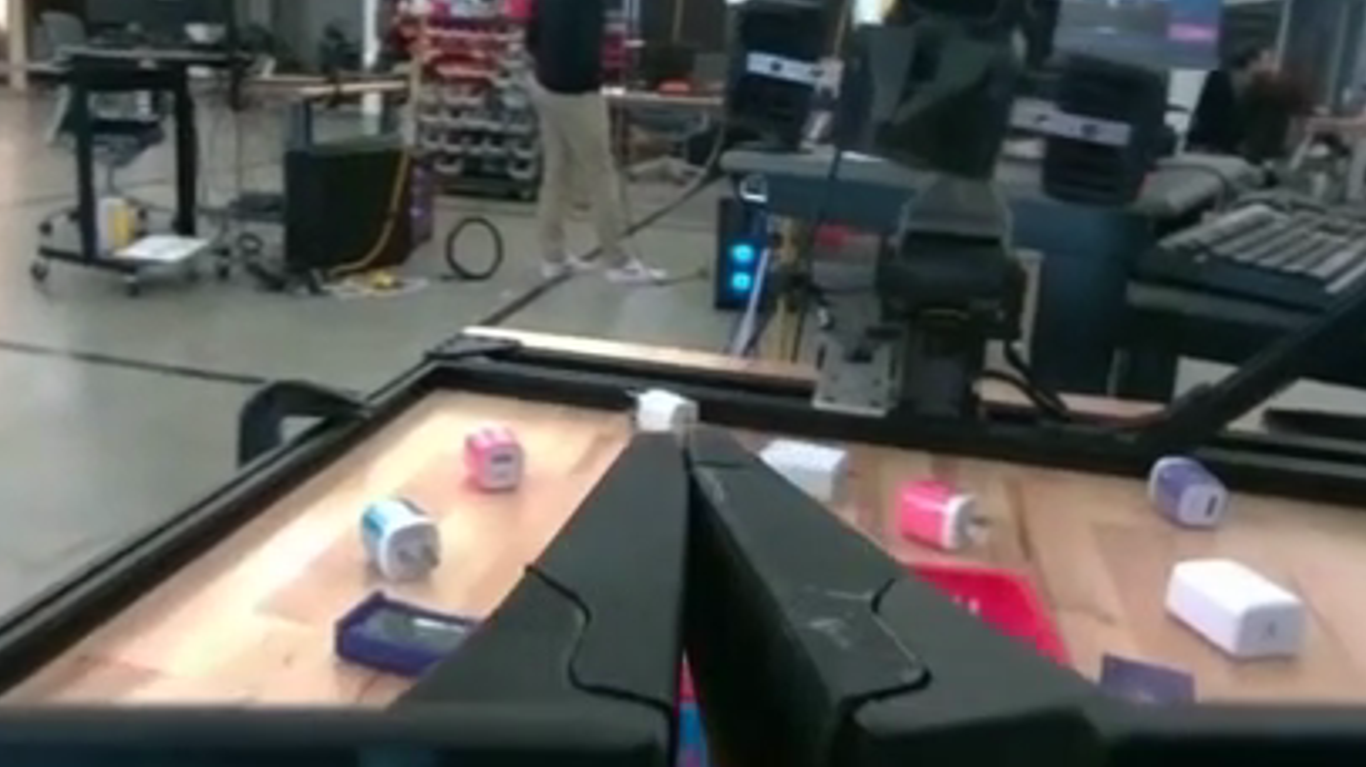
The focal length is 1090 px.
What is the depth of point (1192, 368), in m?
0.971
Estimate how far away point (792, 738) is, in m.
0.069
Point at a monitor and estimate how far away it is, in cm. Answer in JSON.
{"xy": [1152, 25], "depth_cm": 129.9}
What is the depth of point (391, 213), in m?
4.501
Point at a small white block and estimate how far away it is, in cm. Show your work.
Pixel: (1233, 607)
Endpoints: (1218, 644), (1254, 572)
Size in pixels = sqrt((1254 - 1218)^2 + (644 - 572)^2) = 80 px
Real size ≈ 3.9 cm
Distance from the camera = focal length * real size / size in pixels = 1090 * 3.9 / 80 = 53.1 cm
